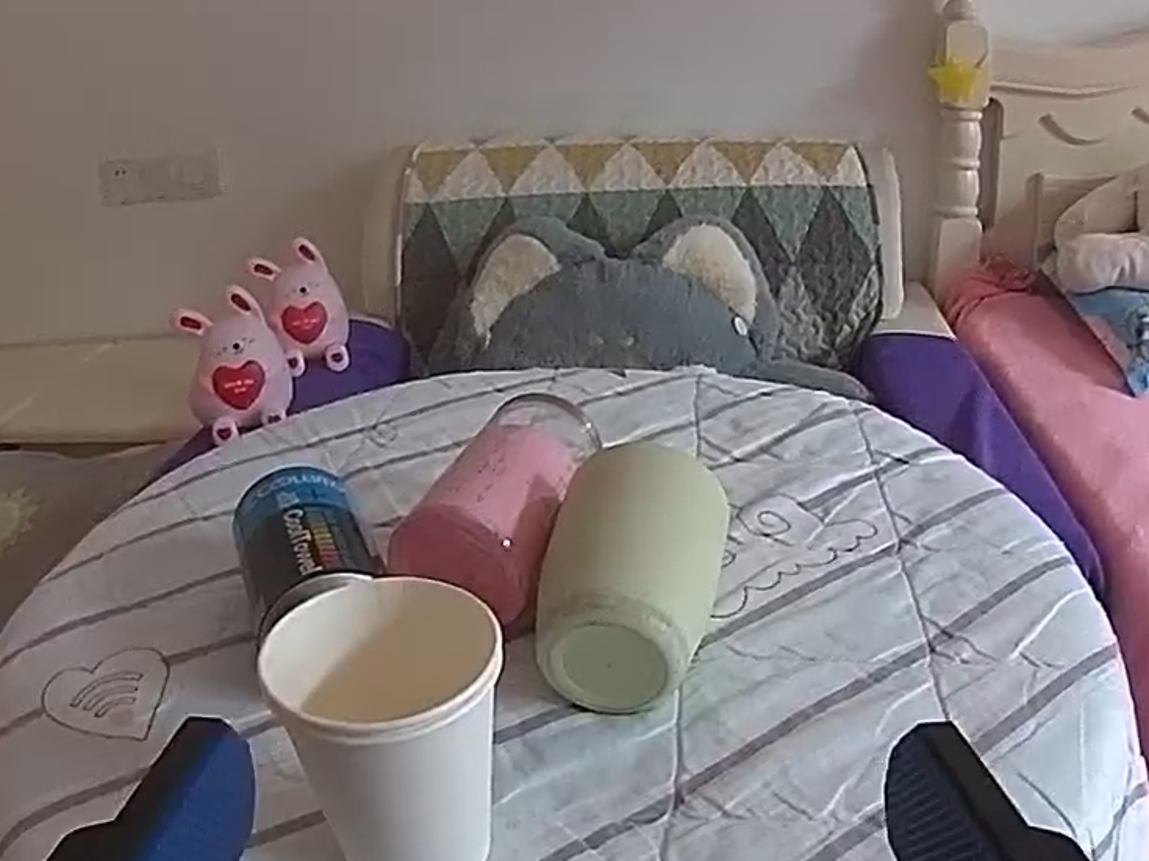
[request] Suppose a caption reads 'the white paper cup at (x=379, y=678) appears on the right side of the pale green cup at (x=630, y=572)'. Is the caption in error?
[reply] yes
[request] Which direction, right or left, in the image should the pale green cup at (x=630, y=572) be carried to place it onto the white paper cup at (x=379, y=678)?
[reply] left
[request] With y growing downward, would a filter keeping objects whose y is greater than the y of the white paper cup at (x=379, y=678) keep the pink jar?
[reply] no
